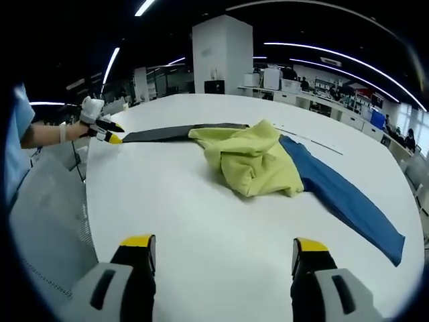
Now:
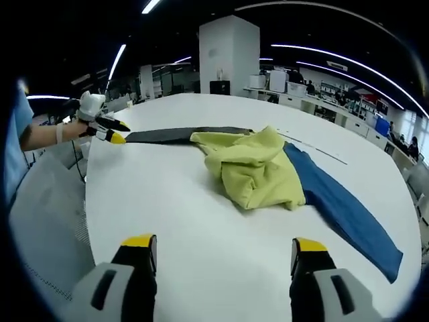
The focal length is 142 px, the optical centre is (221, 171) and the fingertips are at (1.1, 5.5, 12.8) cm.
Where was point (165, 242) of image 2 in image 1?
[165, 239]
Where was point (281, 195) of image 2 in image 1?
[279, 183]
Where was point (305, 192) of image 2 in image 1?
[303, 180]
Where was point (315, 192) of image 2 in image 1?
[313, 179]
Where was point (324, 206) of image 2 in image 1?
[323, 192]
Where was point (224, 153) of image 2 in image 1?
[222, 144]
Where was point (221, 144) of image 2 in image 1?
[219, 138]
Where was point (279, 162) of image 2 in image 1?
[275, 153]
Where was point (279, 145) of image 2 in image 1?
[275, 136]
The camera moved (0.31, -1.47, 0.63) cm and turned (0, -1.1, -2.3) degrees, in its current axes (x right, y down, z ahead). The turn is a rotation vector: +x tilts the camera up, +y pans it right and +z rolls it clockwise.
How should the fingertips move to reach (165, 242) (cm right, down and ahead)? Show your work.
In image 1: (165, 239)
Lens distortion: too large to triangulate
Depth by eye ≈ 15.7 cm
Right of the camera ≈ -7.2 cm
Down from the camera ≈ 9.2 cm
From the fingertips = (right, down, depth) - fingertips = (-7.2, 9.2, 15.7) - (1.1, 5.5, 12.8) = (-8.3, 3.7, 2.9) cm
Between the fingers? no
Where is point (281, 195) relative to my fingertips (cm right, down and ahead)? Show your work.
In image 1: (279, 183)
Lens distortion: too large to triangulate
Depth by eye ≈ 19.9 cm
Right of the camera ≈ 9.0 cm
Down from the camera ≈ 3.7 cm
From the fingertips = (right, down, depth) - fingertips = (9.0, 3.7, 19.9) - (1.1, 5.5, 12.8) = (7.9, -1.8, 7.1) cm
Between the fingers? no
